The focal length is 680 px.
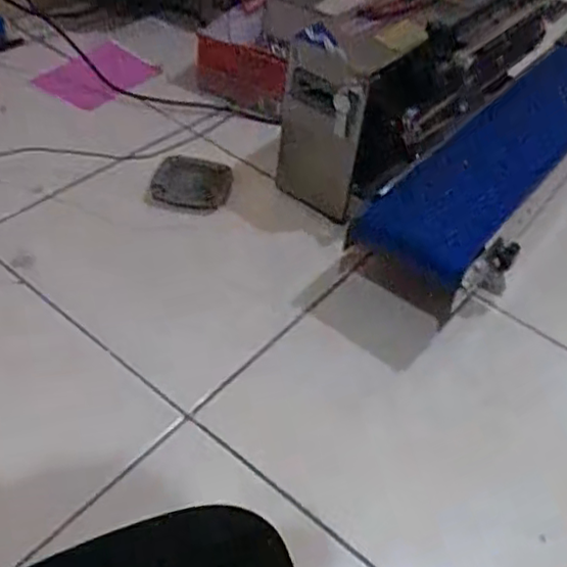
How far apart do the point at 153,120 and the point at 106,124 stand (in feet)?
0.277

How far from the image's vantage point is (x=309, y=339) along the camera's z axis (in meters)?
0.840

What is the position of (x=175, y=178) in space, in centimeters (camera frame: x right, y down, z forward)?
(-16.2, -15.8, 100.6)

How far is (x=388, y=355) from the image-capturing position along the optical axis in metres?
0.851

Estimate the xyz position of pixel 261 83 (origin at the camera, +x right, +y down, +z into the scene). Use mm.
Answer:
(-42, -370, 1233)

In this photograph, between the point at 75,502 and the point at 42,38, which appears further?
the point at 42,38

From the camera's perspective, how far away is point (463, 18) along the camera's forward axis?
1.034 m

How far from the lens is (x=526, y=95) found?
993 mm

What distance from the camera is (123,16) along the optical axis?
1465 mm

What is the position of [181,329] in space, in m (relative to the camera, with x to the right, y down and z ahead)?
(-0.165, 0.074, 1.105)

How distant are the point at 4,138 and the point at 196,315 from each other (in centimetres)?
45.5

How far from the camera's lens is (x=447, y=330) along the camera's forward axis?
88.9 cm

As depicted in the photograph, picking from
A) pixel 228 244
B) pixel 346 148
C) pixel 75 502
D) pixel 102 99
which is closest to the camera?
pixel 75 502

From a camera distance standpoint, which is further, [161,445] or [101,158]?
[101,158]

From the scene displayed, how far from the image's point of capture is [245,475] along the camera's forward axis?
0.714 metres

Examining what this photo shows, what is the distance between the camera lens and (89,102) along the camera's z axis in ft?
3.955

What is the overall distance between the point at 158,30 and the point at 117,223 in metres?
0.700

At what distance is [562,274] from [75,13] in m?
1.112

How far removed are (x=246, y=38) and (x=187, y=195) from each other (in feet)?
2.509

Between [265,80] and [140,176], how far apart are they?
36.3 cm

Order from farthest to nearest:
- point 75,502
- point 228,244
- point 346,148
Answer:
1. point 228,244
2. point 346,148
3. point 75,502

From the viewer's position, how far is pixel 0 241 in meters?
0.985

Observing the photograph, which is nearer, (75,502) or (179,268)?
(75,502)
